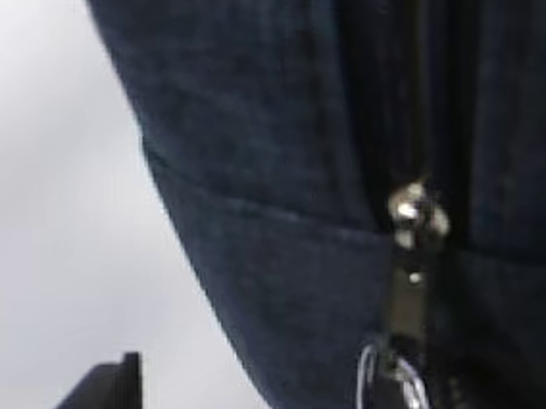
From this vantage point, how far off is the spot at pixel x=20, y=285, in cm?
24.5 centimeters
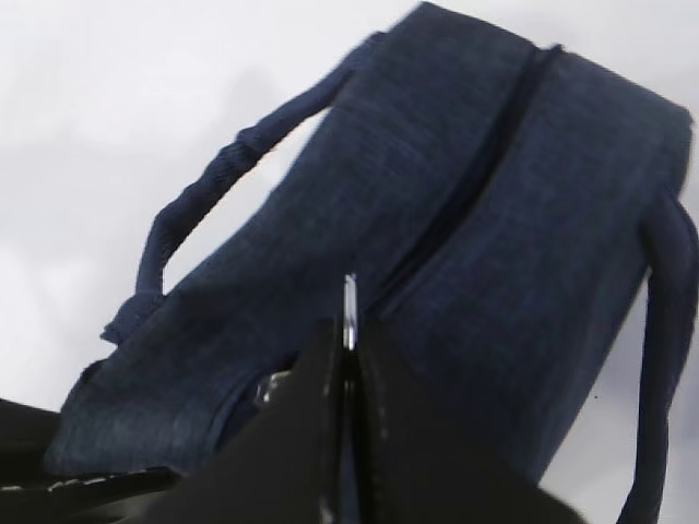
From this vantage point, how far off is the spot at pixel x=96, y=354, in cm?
36.5 centimeters
